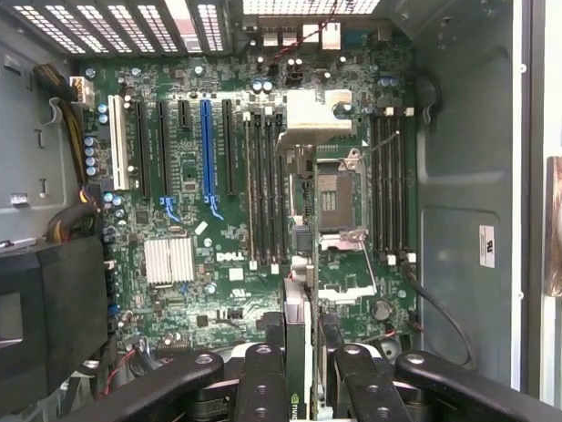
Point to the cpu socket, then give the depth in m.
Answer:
(342, 196), 0.356 m

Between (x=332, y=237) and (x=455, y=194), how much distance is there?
0.386ft

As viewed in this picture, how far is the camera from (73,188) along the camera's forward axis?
1.060 feet

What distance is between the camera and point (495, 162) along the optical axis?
0.246 m

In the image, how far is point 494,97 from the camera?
241 mm

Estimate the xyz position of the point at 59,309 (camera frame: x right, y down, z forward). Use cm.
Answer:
(-15.4, 6.9, 24.7)

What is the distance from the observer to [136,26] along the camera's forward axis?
27.4cm

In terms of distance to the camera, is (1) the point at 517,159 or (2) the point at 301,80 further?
(2) the point at 301,80

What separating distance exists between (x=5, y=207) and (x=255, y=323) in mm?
230

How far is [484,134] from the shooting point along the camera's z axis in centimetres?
25.7

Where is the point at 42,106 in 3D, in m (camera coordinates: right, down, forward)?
(-0.190, -0.083, 0.283)

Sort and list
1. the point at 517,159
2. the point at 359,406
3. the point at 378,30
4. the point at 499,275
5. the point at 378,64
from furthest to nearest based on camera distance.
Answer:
the point at 378,64
the point at 378,30
the point at 499,275
the point at 517,159
the point at 359,406

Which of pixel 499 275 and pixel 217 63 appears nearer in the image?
pixel 499 275

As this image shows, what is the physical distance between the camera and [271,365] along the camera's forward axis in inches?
3.81

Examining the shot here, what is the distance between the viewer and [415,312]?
0.369m

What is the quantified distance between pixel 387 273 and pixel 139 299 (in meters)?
0.248

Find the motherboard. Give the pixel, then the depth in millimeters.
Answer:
(190, 190), 345 millimeters

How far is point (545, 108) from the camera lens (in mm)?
213

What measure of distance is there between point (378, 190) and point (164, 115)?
0.721 ft

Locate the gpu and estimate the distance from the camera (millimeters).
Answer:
(299, 383), 126 millimeters
